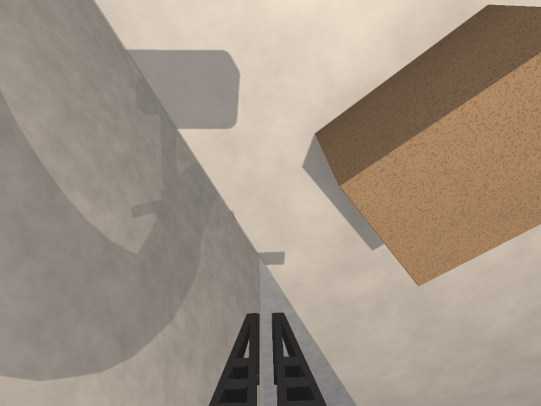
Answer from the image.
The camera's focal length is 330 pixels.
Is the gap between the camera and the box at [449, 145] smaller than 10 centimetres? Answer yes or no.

no

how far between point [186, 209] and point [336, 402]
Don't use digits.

two hundred fourteen centimetres

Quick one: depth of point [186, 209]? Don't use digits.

ninety-seven centimetres

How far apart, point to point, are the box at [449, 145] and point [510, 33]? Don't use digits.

eight centimetres

